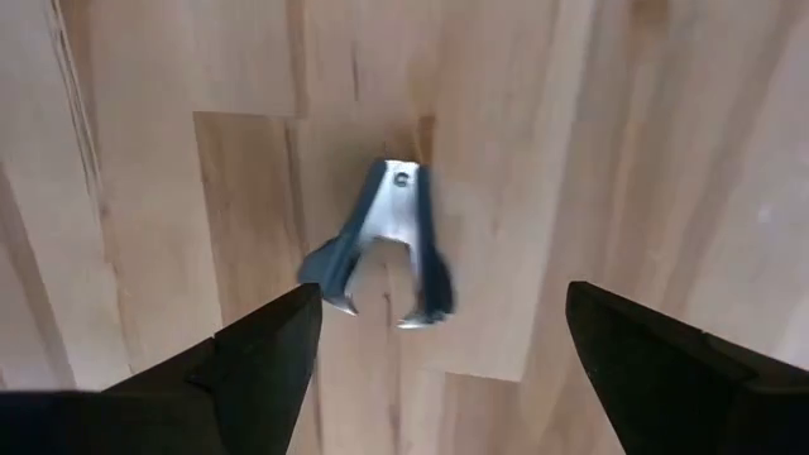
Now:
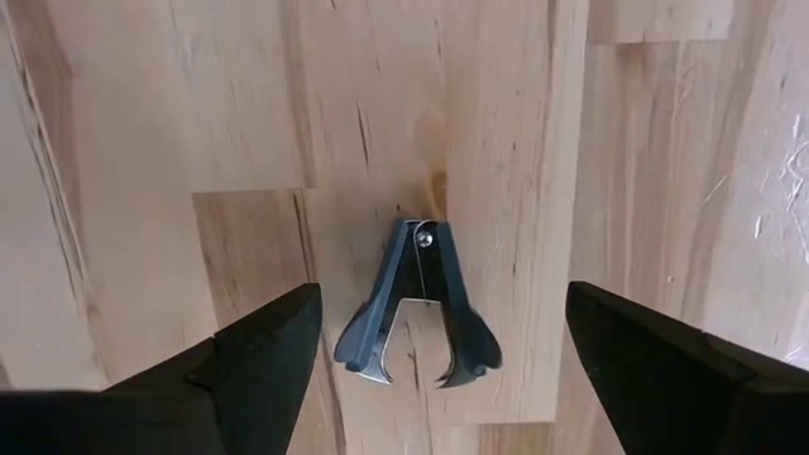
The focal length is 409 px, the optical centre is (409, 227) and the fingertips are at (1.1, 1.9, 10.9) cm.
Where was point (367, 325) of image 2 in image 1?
[334, 257]
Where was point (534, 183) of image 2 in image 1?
[523, 136]
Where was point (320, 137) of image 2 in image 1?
[314, 68]
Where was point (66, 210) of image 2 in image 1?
[83, 115]
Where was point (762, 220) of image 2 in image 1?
[771, 210]
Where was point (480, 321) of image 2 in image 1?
[445, 266]
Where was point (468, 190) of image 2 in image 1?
[455, 136]
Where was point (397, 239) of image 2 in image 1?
[374, 178]
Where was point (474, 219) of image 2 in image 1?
[458, 165]
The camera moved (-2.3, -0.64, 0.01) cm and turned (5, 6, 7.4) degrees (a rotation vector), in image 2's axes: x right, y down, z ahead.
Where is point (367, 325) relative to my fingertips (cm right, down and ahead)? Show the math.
Same point in image 1: (334, 257)
Lens distortion: small
Corrected for the turn = (334, 257) rotated by (-5, -6, -7.4) degrees = (295, 307)
Shift in x = 295 - 367 = -72 px
Pixels from centre = 295 - 409 = -114 px
Depth = (focal length * move right - pixels from centre * move ahead) / shift = (409 * (-2.3) - (-114) * 0.01) / (-72) = (-940.7 - (-1.14)) / (-72) = -939.56 / (-72) = 13.0 cm
Right of the camera = (x - centre x) * depth / focal length = (367 - 409) * 13.0 / 409 = -1.3 cm
Down from the camera = (y - centre y) * depth / focal length = (325 - 227) * 13.0 / 409 = 3.1 cm
Offset = (right, down, depth) - fingertips = (-1.3, 3.1, 13.0) - (1.1, 1.9, 10.9) = (-2.4, 1.2, 2.1) cm
Between the fingers? no
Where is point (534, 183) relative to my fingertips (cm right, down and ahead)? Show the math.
Same point in image 1: (523, 136)
Lens distortion: small
Corrected for the turn = (523, 136) rotated by (-5, -6, -7.4) degrees = (467, 164)
Shift in x = 467 - 534 = -67 px
Pixels from centre = 467 - 409 = 58 px
Depth = (focal length * move right - pixels from centre * move ahead) / shift = (409 * (-2.3) - 58 * 0.01) / (-67) = (-940.7 - 0.58) / (-67) = -941.28 / (-67) = 14.0 cm
Right of the camera = (x - centre x) * depth / focal length = (534 - 409) * 14.0 / 409 = 4.3 cm
Down from the camera = (y - centre y) * depth / focal length = (183 - 227) * 14.0 / 409 = -1.5 cm
Offset = (right, down, depth) - fingertips = (4.3, -1.5, 14.0) - (1.1, 1.9, 10.9) = (3.2, -3.4, 3.1) cm
Between the fingers? no
